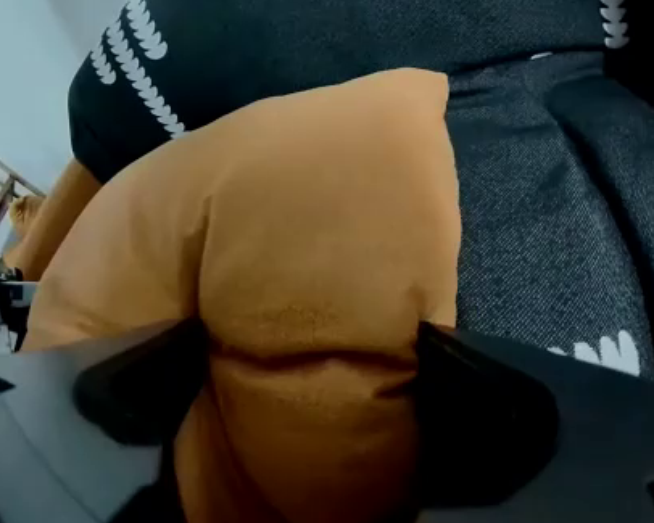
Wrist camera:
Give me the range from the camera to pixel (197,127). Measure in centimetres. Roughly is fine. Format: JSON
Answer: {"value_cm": 32}
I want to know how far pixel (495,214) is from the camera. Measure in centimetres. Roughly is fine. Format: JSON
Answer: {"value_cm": 16}
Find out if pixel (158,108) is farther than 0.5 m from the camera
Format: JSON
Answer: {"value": false}
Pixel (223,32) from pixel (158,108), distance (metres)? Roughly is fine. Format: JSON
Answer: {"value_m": 0.18}
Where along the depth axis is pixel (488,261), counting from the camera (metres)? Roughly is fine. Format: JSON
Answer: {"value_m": 0.15}
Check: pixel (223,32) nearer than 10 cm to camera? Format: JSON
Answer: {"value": false}
